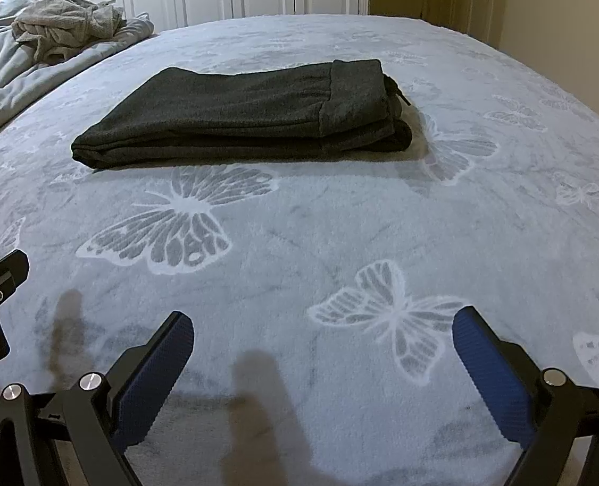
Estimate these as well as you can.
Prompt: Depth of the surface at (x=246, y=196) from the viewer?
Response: around 219 mm

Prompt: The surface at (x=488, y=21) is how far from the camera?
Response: around 2020 mm

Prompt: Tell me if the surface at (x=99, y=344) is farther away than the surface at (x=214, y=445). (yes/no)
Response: yes

